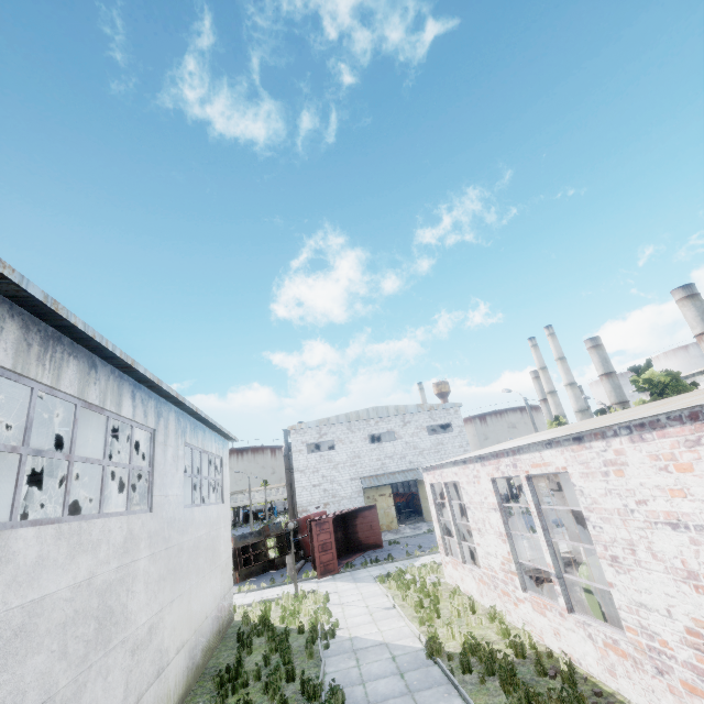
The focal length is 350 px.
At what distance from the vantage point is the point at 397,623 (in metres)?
12.5

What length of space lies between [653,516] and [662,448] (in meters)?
1.28

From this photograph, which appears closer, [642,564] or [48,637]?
[48,637]

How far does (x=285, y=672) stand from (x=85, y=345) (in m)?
9.94

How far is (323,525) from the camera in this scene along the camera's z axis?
21.6m

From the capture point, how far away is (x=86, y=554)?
6.19 metres

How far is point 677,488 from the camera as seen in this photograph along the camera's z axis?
5598 millimetres

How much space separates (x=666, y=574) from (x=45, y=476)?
74.8 feet

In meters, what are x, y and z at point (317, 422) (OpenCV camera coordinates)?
(-3.58, 7.33, 36.38)

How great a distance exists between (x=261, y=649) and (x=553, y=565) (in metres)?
10.2

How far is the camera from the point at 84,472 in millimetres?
17062

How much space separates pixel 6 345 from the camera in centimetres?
495

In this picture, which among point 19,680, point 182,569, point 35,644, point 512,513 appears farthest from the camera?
point 512,513

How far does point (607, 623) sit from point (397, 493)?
50276 millimetres

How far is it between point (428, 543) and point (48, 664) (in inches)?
968

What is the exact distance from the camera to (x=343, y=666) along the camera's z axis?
10.1 m

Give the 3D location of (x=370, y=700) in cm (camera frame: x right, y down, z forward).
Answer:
(43, 822, 831)

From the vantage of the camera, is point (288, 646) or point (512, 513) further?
point (512, 513)

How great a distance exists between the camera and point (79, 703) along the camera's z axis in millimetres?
5637

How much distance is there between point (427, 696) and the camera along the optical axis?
8.07m

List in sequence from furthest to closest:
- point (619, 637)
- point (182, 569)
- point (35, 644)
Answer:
1. point (182, 569)
2. point (619, 637)
3. point (35, 644)

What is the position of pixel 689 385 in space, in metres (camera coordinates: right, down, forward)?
(19.92, 1.98, 20.80)

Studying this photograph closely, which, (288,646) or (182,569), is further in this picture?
(288,646)
